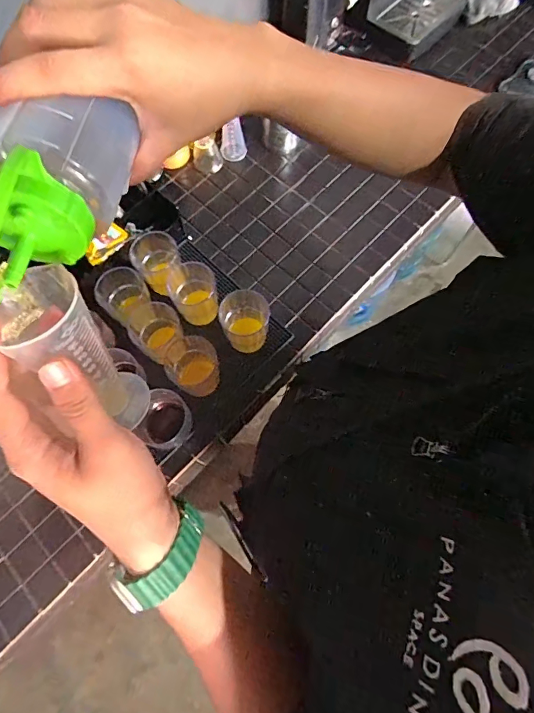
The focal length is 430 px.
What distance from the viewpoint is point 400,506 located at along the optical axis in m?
0.410

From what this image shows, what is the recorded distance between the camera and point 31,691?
136.6cm

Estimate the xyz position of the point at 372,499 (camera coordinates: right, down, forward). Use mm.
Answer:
(96, 131, 417)

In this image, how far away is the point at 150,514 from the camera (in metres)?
0.256

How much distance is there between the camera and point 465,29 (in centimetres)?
102.6

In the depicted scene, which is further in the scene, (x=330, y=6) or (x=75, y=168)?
(x=330, y=6)

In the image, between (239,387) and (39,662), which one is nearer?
(239,387)

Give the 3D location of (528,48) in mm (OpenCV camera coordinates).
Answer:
(626, -740, 999)

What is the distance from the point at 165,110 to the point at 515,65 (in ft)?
3.798

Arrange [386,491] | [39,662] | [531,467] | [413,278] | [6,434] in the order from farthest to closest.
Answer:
[413,278] > [39,662] > [386,491] > [531,467] > [6,434]

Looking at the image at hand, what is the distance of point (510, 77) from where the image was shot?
1.004 metres

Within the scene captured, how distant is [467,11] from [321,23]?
16.84 inches

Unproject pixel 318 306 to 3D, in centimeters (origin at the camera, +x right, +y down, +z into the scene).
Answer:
(9.5, -9.5, 80.0)

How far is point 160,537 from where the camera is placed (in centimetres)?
26.7

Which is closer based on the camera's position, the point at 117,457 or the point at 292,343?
the point at 117,457

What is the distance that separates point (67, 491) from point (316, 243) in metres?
0.697

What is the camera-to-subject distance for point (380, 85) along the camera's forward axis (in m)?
0.332

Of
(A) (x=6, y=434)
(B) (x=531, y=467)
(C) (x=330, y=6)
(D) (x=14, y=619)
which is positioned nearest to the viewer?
(A) (x=6, y=434)

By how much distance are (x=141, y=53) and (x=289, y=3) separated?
95.7 centimetres

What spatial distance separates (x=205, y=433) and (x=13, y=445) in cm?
53.0

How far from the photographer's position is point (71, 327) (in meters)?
0.216

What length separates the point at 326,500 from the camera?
42.8 centimetres
